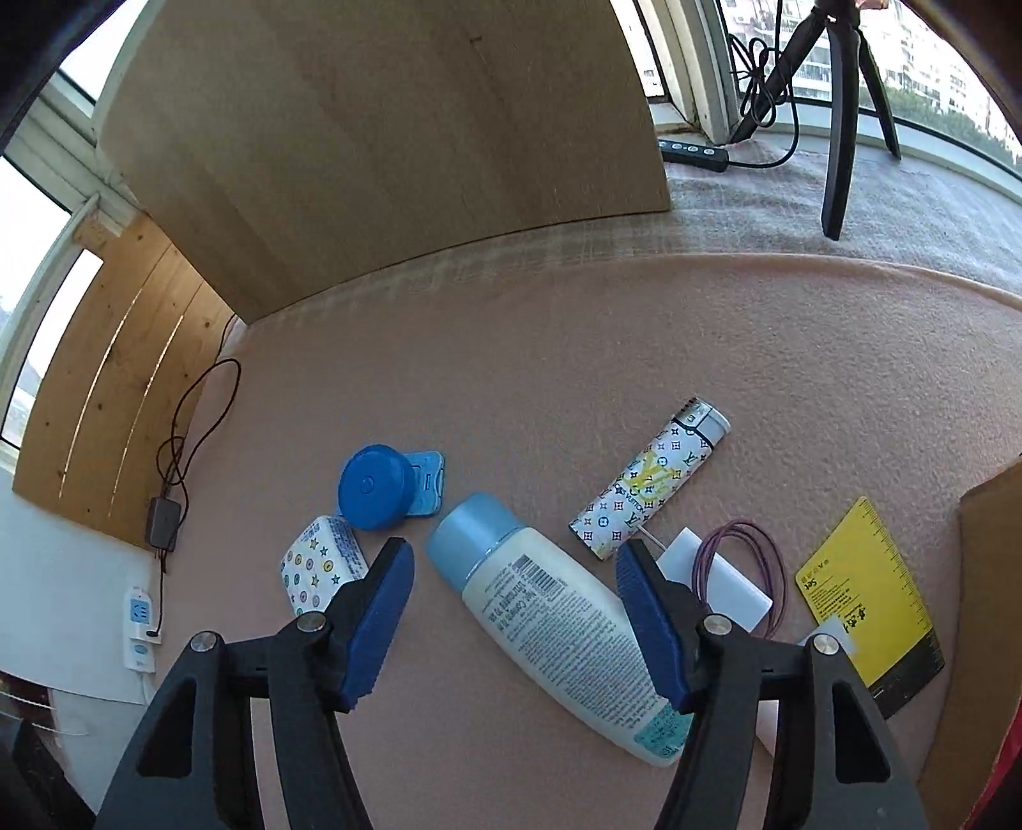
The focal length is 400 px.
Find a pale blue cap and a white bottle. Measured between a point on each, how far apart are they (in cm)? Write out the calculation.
Pale blue cap: pixel (480, 523), depth ≈ 16.4 cm
White bottle: pixel (544, 609), depth ≈ 13.8 cm
Difference in the image plane ≈ 3.8 cm
Depth difference = 16.4 − 13.8 = 2.6 cm
Straight-line distance = √(difference in the image plane² + depth difference²) = √(3.8² + 2.6²) = 4.6 cm
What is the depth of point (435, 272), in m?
0.290
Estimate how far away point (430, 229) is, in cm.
28.1
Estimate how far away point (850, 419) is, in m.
0.131
